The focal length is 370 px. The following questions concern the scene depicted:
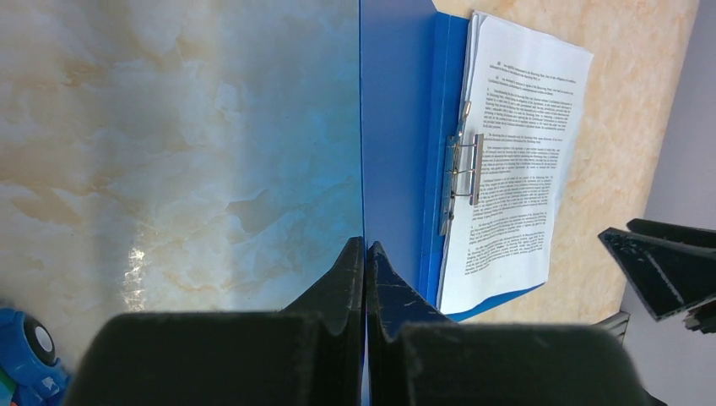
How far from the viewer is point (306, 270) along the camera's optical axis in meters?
0.291

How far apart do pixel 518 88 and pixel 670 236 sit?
206 millimetres

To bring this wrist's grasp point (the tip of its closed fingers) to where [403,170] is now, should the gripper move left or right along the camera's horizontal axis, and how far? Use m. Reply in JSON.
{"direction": "right", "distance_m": 0.034}

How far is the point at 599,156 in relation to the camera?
0.550 m

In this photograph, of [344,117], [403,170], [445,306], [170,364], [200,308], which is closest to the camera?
[170,364]

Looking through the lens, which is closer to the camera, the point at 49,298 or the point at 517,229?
the point at 49,298

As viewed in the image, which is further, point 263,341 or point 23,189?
point 23,189

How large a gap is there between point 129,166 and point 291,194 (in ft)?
0.338

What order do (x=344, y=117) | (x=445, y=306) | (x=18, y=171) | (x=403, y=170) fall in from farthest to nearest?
1. (x=445, y=306)
2. (x=403, y=170)
3. (x=344, y=117)
4. (x=18, y=171)

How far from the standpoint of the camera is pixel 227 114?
231 mm

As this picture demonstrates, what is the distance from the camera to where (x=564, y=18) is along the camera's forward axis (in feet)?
1.376

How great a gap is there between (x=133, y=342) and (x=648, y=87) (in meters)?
0.780

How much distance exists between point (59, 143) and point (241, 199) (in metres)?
0.100

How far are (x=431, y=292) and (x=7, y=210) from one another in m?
0.331

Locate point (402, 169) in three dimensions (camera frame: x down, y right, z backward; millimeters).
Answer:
(-29, 33, -314)

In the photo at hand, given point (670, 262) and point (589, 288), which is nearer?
point (670, 262)

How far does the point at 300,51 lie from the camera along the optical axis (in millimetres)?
249

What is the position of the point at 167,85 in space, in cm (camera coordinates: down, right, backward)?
(-6.8, -11.3, -20.9)

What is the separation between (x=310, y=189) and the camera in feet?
0.910

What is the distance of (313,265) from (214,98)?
143 mm

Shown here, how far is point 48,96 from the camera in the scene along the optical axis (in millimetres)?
181

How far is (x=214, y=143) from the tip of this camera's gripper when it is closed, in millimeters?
138

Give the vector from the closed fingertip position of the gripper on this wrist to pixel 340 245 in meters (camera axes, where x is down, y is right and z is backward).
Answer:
(0.016, -0.020, -0.156)

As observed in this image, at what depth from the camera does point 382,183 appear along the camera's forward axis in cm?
29.9

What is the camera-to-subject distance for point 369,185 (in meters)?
0.291

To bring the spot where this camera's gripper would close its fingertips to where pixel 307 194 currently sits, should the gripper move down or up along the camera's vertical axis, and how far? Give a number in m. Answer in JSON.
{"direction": "up", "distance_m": 0.026}

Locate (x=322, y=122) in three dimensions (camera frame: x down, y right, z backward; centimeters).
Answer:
(-6.0, -3.1, -27.1)
